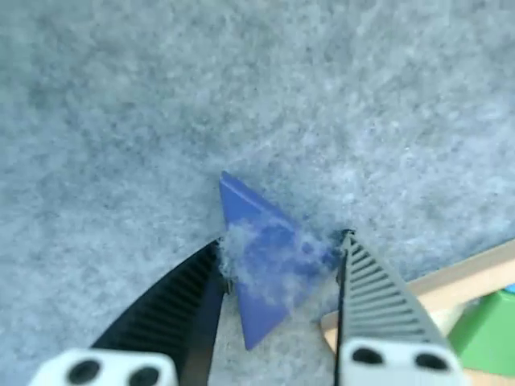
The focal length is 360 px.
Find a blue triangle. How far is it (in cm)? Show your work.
Position in the image: (282, 256)
Edges: (236, 260), (329, 246)
Size in pixels = √((329 − 236)² + (260 − 246)²) = 94 px
Physical size ≈ 3.0 cm
Depth = focal length × physical size ÷ size in pixels = 360 × 3.0 ÷ 94 = 11.5 cm
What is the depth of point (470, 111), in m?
0.10
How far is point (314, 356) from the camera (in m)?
0.14
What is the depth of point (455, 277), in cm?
12.1
